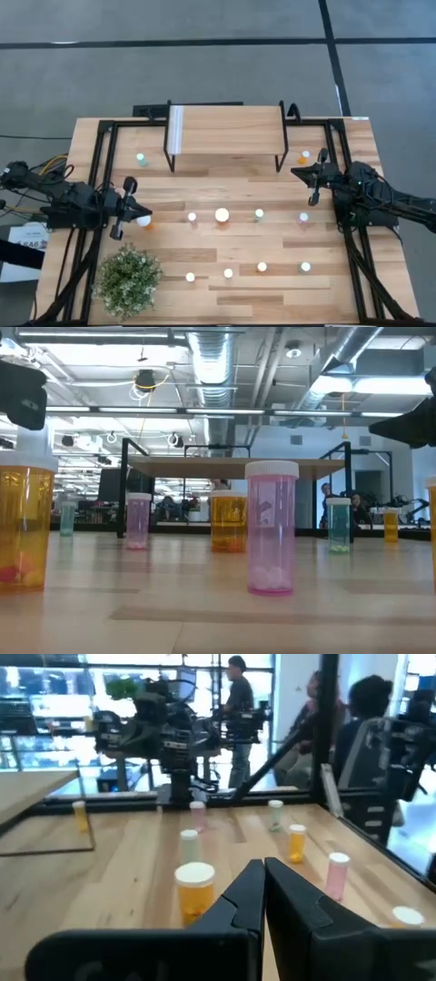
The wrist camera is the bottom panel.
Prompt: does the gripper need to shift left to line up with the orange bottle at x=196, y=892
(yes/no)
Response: yes

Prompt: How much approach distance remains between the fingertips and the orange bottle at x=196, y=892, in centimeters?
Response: 18.4 cm

